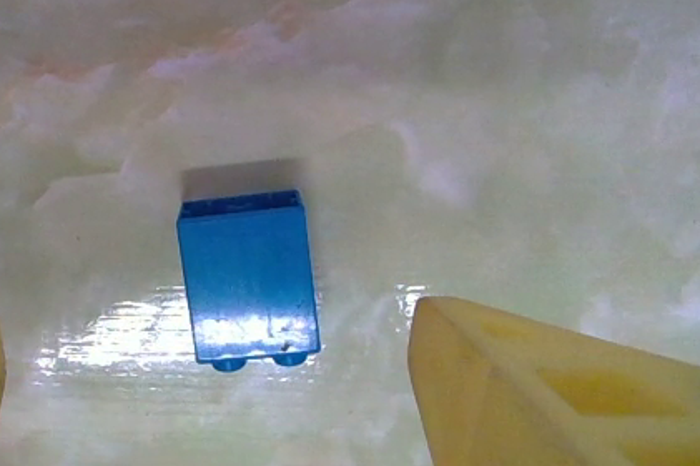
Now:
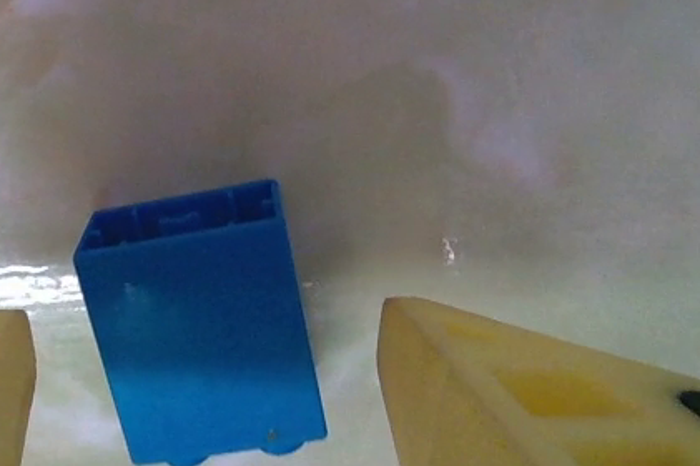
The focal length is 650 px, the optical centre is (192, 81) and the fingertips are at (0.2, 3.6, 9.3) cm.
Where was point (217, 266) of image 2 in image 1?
[262, 234]
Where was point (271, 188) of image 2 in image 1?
[296, 194]
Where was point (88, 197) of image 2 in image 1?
[180, 193]
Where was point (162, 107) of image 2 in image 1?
[231, 139]
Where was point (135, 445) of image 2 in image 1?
[200, 350]
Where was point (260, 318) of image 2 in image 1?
[284, 270]
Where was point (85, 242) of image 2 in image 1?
[180, 216]
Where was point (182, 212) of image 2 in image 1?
[240, 203]
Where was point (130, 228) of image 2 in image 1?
[208, 210]
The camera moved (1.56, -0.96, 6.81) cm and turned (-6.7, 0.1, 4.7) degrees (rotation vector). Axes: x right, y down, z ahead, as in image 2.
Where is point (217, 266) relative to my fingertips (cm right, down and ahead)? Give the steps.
Match in image 1: (262, 234)
Lens distortion: small
With the camera's turn undone = (262, 234) rotated by (6.7, -0.1, -4.7) degrees = (268, 150)
Shift in y = 150 − 266 = -116 px
Pixels from centre = 150 − 81 = 69 px
Depth = (focal length × move down − pixels from centre × move ahead) / shift = (650 × (-0.96) − 69 × 6.81) / (-116) = (-624 − 469.89) / (-116) = -1093.89 / (-116) = 9.4 cm
Right of the camera = (x − centre x) × depth / focal length = (217 − 192) × 9.4 / 650 = 0.4 cm
Down from the camera = (y − centre y) × depth / focal length = (266 − 81) × 9.4 / 650 = 2.7 cm
From the fingertips = (right, down, depth) − fingertips = (0.4, 2.7, 9.4) − (0.2, 3.6, 9.3) = (0.2, -0.9, 0.1) cm
Between the fingers? maybe
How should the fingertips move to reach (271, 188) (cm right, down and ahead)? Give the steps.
Match in image 1: (296, 194)
Lens distortion: small
With the camera's turn undone = (296, 194) rotated by (6.7, -0.1, -4.7) degrees = (299, 108)
Shift in y = 108 − 188 = -80 px
Pixels from centre = 108 − 81 = 27 px
Depth = (focal length × move down − pixels from centre × move ahead) / shift = (650 × (-0.96) − 27 × 6.81) / (-80) = (-624 − 183.87) / (-80) = -807.87 / (-80) = 10.1 cm
Right of the camera = (x − centre x) × depth / focal length = (271 − 192) × 10.1 / 650 = 1.2 cm
Down from the camera = (y − centre y) × depth / focal length = (188 − 81) × 10.1 / 650 = 1.7 cm
From the fingertips = (right, down, depth) − fingertips = (1.2, 1.7, 10.1) − (0.2, 3.6, 9.3) = (1.0, -1.9, 0.8) cm
Between the fingers? no
